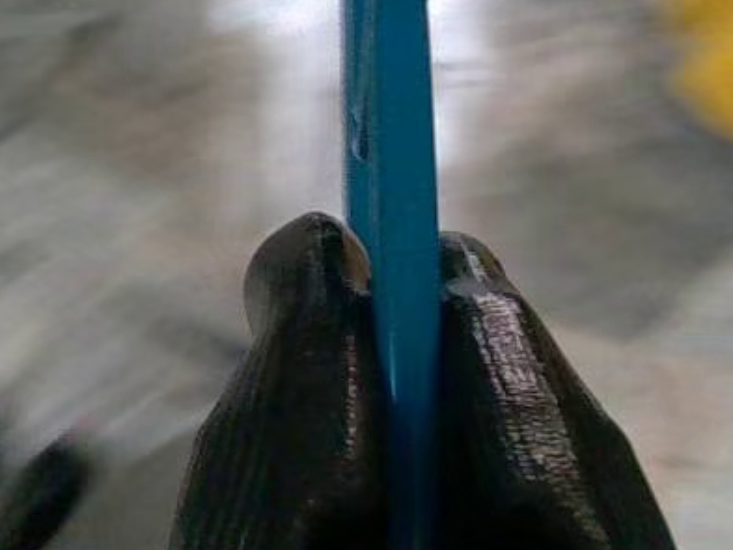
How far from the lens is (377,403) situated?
0.217 ft

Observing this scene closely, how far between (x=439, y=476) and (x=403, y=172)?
0.028 metres

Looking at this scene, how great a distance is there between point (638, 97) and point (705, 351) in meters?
0.351

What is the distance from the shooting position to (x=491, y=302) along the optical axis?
7.3 cm

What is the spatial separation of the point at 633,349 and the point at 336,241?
2.813 ft

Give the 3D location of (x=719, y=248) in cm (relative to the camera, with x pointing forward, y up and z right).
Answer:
(92.8, 3.2, 41.9)

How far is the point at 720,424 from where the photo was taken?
864 millimetres

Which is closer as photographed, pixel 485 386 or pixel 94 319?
pixel 485 386

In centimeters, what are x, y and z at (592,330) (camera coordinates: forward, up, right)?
(88.3, -6.3, 25.5)

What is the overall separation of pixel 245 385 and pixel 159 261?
851mm

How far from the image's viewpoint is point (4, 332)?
846 millimetres

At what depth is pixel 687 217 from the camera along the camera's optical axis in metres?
0.943

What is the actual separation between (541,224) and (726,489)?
1.145 ft

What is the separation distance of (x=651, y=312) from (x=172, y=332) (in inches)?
21.65

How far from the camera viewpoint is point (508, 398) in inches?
2.55

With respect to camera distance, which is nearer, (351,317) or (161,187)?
(351,317)

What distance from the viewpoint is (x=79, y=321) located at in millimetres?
855

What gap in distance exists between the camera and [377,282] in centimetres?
7.3

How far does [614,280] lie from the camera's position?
0.905 metres

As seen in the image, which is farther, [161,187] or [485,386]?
[161,187]

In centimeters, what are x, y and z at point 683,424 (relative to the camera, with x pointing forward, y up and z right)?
(86.1, -16.3, 34.7)
